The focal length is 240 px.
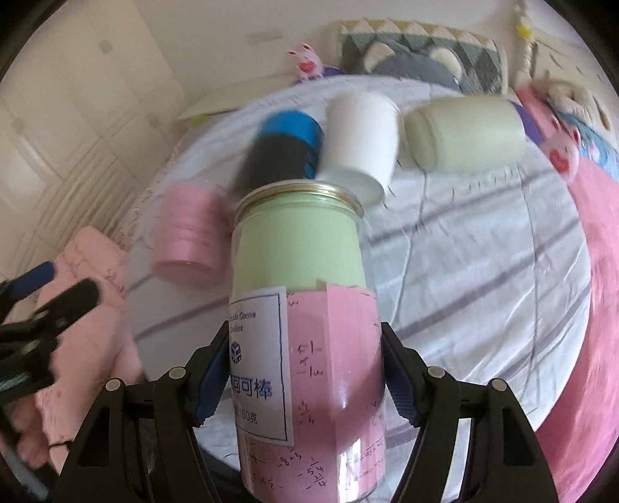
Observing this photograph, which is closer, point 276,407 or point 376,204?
point 276,407

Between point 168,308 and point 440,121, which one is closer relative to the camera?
point 440,121

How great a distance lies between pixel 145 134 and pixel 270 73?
1.025m

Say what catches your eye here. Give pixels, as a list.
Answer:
- pink bedspread [596,310]

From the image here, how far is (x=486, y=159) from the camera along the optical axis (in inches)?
5.83

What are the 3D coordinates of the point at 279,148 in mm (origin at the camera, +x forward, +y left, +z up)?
(156, 18, 83)

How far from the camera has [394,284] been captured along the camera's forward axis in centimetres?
14.7

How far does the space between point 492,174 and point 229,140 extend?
327 mm

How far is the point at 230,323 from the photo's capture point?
3.53 inches

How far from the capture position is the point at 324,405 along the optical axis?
2.61 inches

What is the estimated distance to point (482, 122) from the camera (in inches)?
5.04

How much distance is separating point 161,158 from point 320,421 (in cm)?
206.1

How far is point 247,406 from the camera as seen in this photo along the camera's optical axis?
71 millimetres

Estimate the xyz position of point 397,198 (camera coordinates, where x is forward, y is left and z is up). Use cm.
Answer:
(17.9, -7.5, 5.4)

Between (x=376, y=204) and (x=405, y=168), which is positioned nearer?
(x=376, y=204)

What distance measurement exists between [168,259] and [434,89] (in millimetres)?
428

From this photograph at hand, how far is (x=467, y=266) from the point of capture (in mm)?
137

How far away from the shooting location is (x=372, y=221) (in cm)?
17.5
